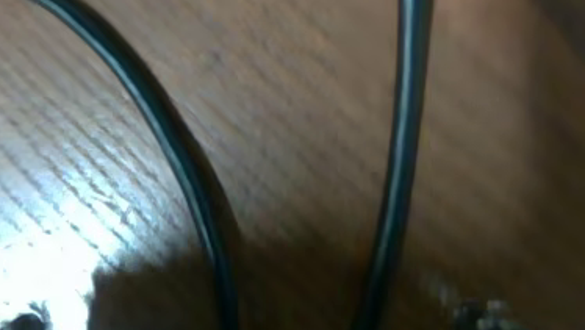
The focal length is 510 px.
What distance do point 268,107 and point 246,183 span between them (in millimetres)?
16

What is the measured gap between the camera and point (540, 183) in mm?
104

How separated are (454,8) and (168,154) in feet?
0.209

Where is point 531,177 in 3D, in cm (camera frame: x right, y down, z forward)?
(4.6, 0.3, 10.4)

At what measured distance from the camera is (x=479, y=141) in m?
0.104

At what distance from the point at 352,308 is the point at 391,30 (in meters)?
0.056

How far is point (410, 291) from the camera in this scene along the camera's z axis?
10.4 cm

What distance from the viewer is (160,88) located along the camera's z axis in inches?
4.10

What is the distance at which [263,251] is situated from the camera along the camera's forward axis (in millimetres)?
104

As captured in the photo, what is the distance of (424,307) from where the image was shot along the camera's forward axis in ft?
0.342

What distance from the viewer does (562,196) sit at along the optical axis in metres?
0.104

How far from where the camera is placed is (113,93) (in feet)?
0.341

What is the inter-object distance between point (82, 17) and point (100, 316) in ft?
0.209

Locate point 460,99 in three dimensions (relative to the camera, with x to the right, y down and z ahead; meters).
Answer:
(0.033, -0.013, 0.104)

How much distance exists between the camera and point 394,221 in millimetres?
103

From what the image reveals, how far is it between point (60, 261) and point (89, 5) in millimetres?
55

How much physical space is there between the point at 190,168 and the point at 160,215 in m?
0.012

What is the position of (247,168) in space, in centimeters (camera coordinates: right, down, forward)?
(-0.9, 0.1, 10.4)
